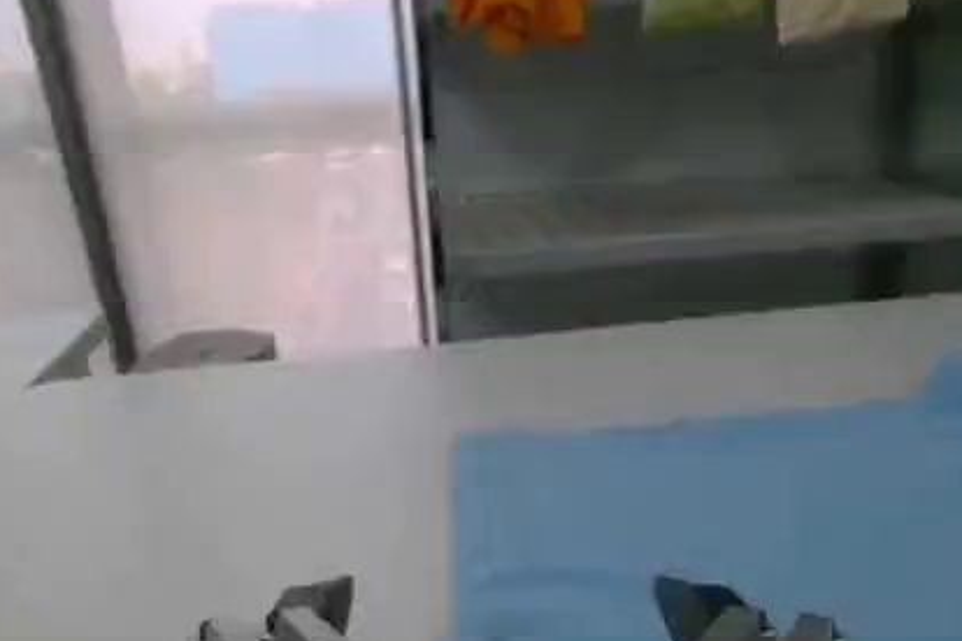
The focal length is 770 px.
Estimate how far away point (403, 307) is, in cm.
173.8
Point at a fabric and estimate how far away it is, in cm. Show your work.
Position in the image: (503, 3)
Edges: (449, 10), (584, 10)
Size in the image = 584 − 449 = 135 px
Real size ≈ 17.8 cm
Distance from the camera = focal length × real size / size in the image = 770 × 17.8 / 135 = 101.5 cm
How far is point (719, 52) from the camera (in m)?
1.401
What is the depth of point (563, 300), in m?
1.532
